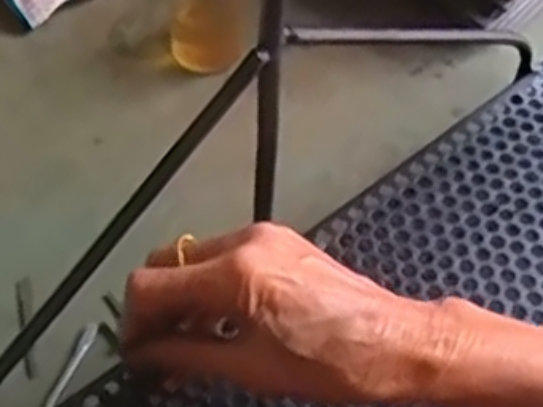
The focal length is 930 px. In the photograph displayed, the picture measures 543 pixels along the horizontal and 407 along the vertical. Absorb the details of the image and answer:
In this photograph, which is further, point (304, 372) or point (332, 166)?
point (332, 166)

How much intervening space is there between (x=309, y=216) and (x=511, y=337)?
24.8 centimetres

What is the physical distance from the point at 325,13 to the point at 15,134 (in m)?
0.261

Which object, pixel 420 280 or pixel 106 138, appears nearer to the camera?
pixel 420 280

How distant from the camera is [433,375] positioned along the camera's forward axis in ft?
1.239

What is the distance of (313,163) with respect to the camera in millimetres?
632

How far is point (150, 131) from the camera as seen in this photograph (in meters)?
0.639

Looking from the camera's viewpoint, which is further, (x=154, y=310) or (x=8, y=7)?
(x=8, y=7)

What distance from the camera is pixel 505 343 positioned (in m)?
0.390

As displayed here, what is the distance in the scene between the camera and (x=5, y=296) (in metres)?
0.560

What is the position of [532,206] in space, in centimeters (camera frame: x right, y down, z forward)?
(14.1, 0.2, 51.7)

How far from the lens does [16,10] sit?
688mm

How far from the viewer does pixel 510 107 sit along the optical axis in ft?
1.845

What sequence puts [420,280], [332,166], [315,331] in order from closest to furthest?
1. [315,331]
2. [420,280]
3. [332,166]

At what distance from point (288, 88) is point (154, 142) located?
0.099 metres

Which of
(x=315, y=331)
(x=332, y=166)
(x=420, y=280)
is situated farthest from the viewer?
(x=332, y=166)

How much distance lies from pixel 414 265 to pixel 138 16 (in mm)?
326

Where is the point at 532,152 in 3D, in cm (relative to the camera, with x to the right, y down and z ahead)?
(14.7, -2.9, 54.0)

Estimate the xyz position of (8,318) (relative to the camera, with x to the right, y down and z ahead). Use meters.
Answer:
(-0.158, 0.069, 0.551)

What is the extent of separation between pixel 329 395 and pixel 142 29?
15.70 inches

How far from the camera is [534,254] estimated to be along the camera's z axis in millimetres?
497

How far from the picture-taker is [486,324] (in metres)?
0.397

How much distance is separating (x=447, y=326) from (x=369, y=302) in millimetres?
35
